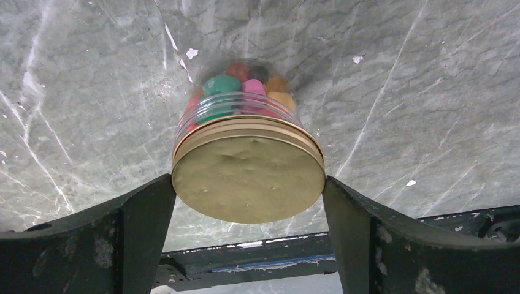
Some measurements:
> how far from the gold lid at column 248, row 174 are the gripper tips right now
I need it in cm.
1.5
